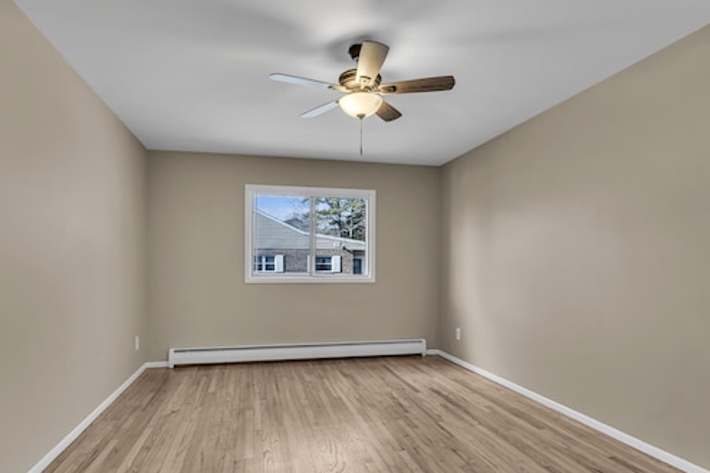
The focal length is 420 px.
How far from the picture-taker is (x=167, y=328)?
186 inches

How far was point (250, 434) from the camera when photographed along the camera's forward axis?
279 cm

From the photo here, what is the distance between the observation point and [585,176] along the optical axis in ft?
10.7

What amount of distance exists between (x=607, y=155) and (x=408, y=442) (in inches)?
94.5

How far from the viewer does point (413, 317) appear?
215 inches

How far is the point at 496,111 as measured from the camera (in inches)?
147

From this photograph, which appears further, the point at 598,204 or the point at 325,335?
the point at 325,335

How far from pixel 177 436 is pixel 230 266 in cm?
244

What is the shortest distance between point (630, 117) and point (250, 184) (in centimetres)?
376

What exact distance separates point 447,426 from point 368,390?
1.03 m

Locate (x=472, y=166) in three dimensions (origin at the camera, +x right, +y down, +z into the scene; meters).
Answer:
(1.32, -0.78, 4.91)

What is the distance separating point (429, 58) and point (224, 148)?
280 centimetres

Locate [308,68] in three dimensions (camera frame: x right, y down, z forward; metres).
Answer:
(-0.32, -1.12, 2.93)

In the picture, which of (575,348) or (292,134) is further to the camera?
(292,134)

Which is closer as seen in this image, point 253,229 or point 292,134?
point 292,134

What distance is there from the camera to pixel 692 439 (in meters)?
2.35

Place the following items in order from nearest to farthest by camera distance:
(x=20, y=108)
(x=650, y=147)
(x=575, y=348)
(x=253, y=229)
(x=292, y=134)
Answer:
(x=20, y=108), (x=650, y=147), (x=575, y=348), (x=292, y=134), (x=253, y=229)

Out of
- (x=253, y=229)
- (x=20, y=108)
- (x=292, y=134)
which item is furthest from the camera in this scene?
(x=253, y=229)

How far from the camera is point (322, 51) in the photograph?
269cm

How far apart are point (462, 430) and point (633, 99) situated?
2482mm

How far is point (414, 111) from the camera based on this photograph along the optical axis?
371 centimetres

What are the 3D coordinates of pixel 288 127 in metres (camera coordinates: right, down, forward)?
(-0.64, -1.02, 4.08)

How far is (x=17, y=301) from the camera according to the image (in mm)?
2090
